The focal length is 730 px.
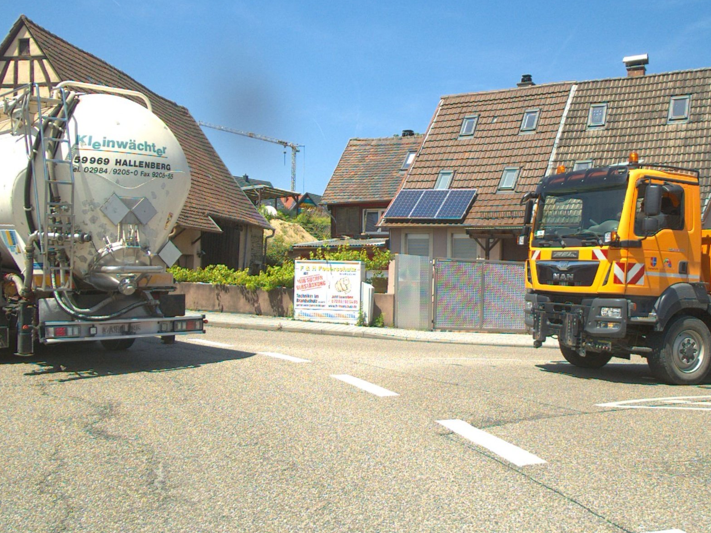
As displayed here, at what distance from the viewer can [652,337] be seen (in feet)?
33.7

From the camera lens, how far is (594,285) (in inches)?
407

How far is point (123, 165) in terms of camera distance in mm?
9706

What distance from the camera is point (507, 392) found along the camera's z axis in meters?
8.84

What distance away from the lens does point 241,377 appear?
9670mm

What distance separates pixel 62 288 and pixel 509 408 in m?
5.86

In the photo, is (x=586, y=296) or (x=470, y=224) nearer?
(x=586, y=296)

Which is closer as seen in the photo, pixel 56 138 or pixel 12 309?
pixel 56 138

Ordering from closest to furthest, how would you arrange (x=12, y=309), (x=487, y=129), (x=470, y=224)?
(x=12, y=309) → (x=470, y=224) → (x=487, y=129)

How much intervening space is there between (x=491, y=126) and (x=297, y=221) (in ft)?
83.1

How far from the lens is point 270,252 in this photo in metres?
36.9

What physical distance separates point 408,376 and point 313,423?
3.32 metres

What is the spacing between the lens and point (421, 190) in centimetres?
2635

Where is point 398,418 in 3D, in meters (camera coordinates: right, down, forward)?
(0.41, 1.41, 7.10)

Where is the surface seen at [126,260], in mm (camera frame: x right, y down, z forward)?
(-2996, -71, 9730)

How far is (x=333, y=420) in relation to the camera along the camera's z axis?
278 inches

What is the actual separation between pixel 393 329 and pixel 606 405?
10.9 meters

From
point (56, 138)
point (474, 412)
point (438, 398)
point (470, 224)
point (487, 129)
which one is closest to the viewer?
point (474, 412)

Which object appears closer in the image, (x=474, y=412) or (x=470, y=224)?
(x=474, y=412)

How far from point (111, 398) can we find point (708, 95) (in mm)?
21973

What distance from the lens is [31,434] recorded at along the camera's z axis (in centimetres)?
671

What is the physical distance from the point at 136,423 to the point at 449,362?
599cm

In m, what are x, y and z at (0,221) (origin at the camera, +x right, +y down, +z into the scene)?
(-4.82, -0.58, 10.14)
